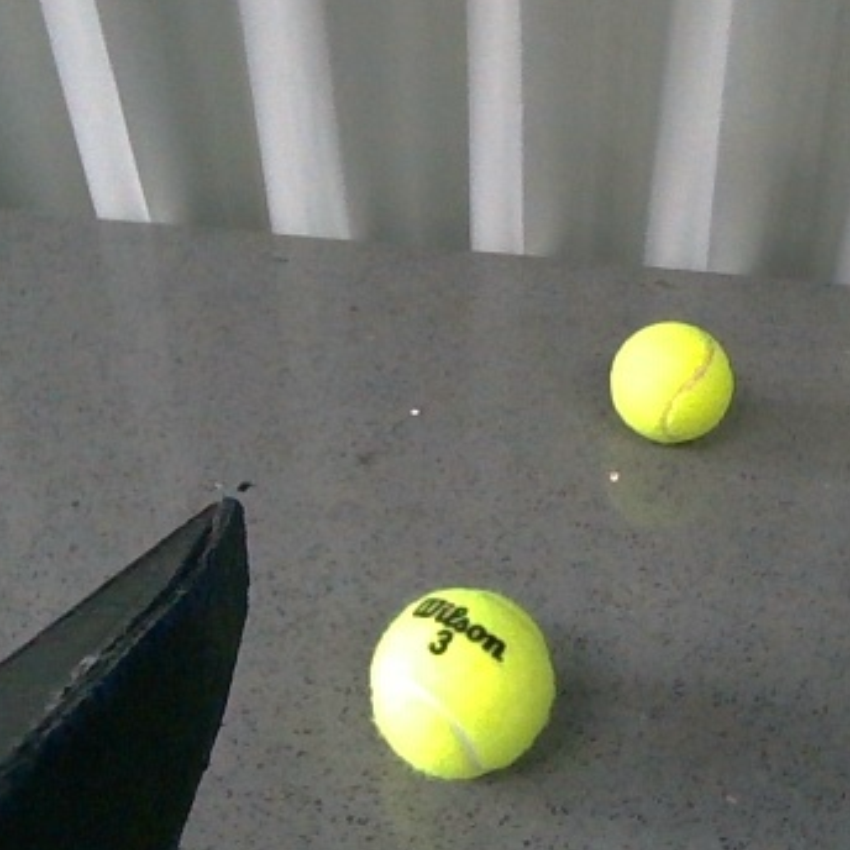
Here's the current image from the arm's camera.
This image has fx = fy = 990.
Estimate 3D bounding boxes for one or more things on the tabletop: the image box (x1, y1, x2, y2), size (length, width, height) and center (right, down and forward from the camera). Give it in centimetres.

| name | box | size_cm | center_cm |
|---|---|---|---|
| yellow tennis ball | [371, 588, 556, 781] | [6.4, 4.9, 6.1] | [1.5, 10.3, 37.9] |

